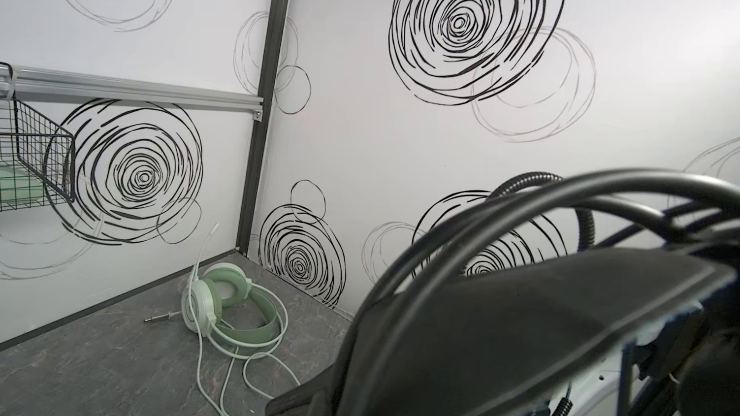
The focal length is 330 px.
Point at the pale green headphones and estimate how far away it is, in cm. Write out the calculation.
Position in the image: (203, 294)
Edge pixels: (185, 290), (277, 317)
Apparent span = √((277 − 185)² + (317 − 290)²) = 96 px
Physical span ≈ 20.5 cm
Distance = focal length × physical span ÷ apparent span = 330 × 20.5 ÷ 96 = 70.5 cm
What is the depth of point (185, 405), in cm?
54.9
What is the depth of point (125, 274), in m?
0.752
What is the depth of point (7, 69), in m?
0.446
